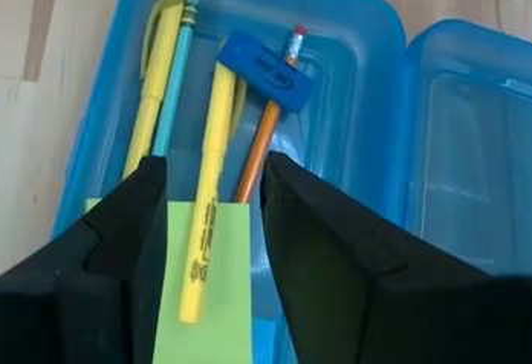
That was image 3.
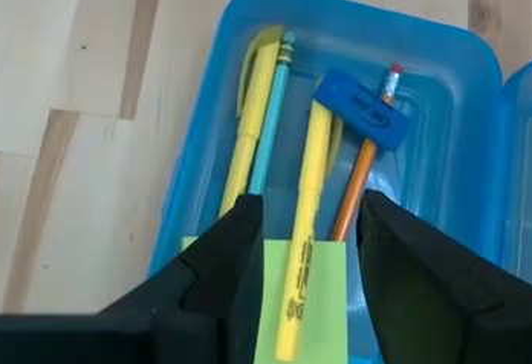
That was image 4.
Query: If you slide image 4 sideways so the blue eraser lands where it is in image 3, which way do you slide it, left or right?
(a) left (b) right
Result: (a)
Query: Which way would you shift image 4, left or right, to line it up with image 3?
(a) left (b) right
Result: (a)
